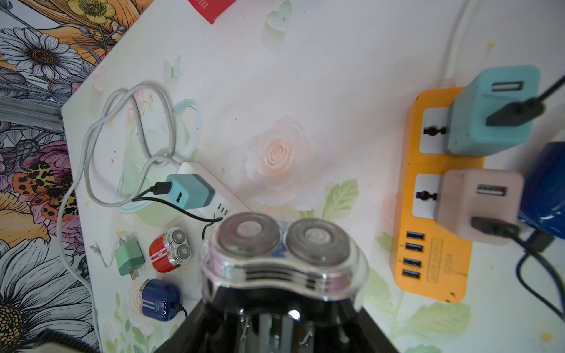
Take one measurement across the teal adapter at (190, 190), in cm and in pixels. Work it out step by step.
Real size ≈ 4.4 cm
Edges: (190, 174), (190, 209)
Apparent size = 209 − 174 = 35 px
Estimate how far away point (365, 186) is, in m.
0.211
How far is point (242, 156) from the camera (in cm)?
27.5
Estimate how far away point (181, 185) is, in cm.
22.9
